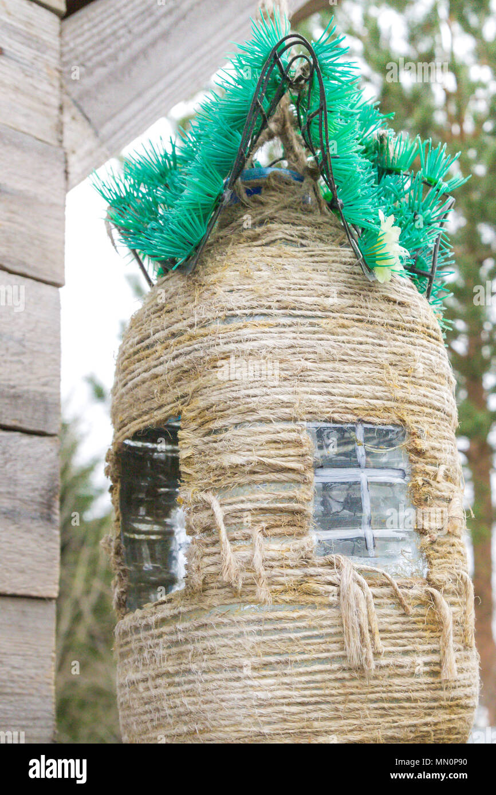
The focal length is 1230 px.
To pick up the homemade birdhouse, how wide is it across (m)? 0.154 m
Measure the straight-line distance from the homemade birdhouse at pixel (x=290, y=424) to the black metal wire frame at pixel (x=305, y=124). Give it in m. 0.146 m
Okay, and how long is the homemade birdhouse (m)? 0.329 m
Say the depth of the homemade birdhouse. Give it in m. 0.553 m
Can you tell how far the black metal wire frame at pixel (x=305, y=124) is from the camera (m)? 0.585 m
